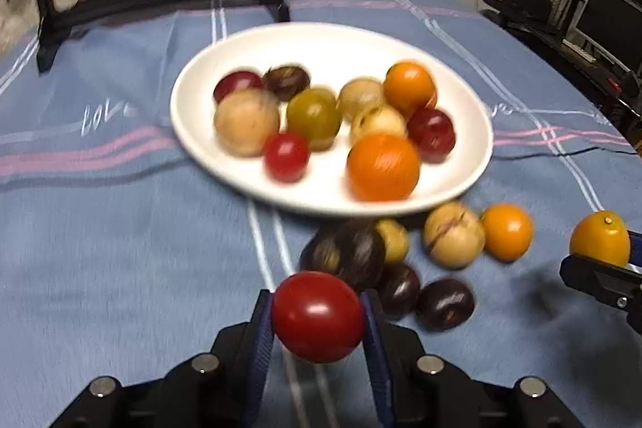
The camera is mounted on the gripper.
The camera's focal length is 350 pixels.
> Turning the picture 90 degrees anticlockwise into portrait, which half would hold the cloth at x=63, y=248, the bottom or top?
Bottom
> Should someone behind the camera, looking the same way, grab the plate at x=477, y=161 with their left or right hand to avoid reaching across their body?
Right
